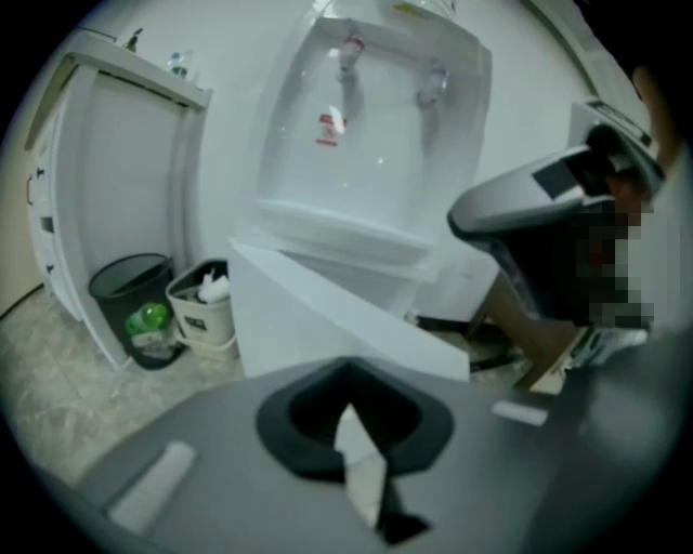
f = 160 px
(1) State how much farther from the camera the spot at (481, 307) is than the spot at (279, 220). Tell me briefly.
Solution: It's 67.1 centimeters deeper.
(2) What's the depth to the spot at (479, 262)? Tell me briefly.
Solution: Roughly 71.4 centimeters from the viewpoint.
(3) Out of the spot at (430, 221) and the spot at (458, 248), which one is the farther away? Tell me briefly.
Solution: The spot at (458, 248) lies farther out.
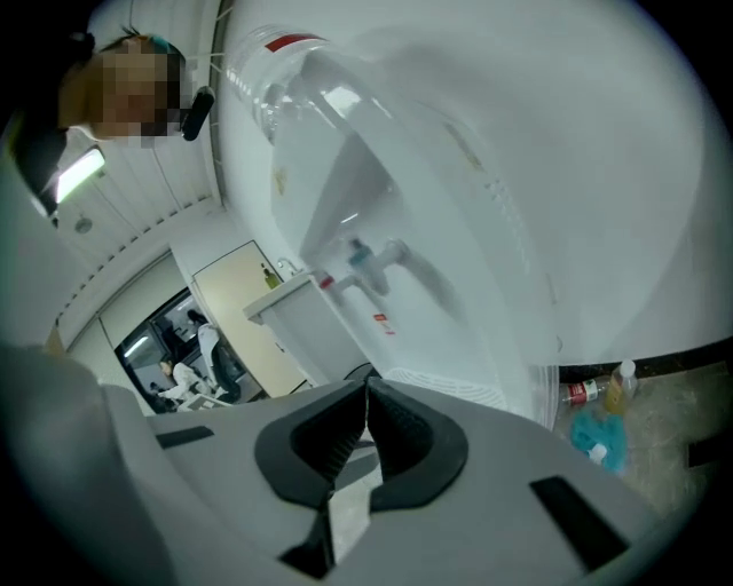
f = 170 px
(4) State how much farther from the camera the spot at (222, 335) is than the spot at (331, 359). Tell me briefly.
Solution: It's 77.2 centimeters deeper.
(5) What's the depth to the spot at (348, 364)? Tell me briefly.
Solution: Roughly 80.6 centimeters from the viewpoint.
(6) Out of the spot at (274, 359) and the spot at (335, 330), which one is the farther away? Tell me briefly.
Solution: The spot at (274, 359) lies farther out.
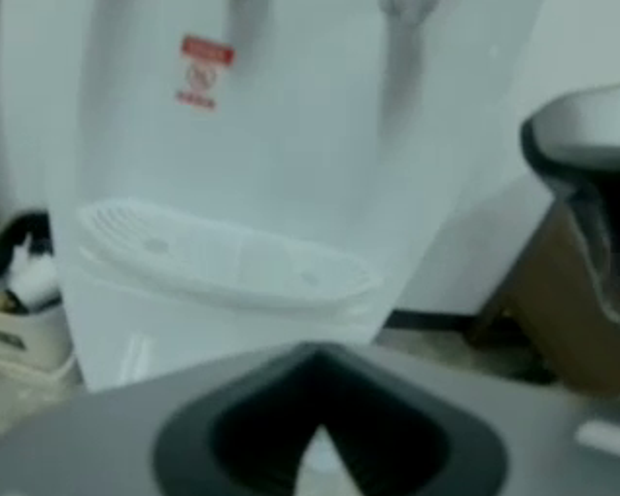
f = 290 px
(7) State how much farther from the camera the spot at (321, 333) is than the spot at (255, 45). Tell me briefly.
Solution: It's 10.8 centimeters deeper.
(8) What's the depth to the drip tray near (220, 255)? Tell me briefly.
Solution: Roughly 21.3 centimeters from the viewpoint.
(9) Out of the spot at (90, 242) and the spot at (343, 28), which one is the farther away? Tell me briefly.
Solution: The spot at (90, 242) lies farther out.
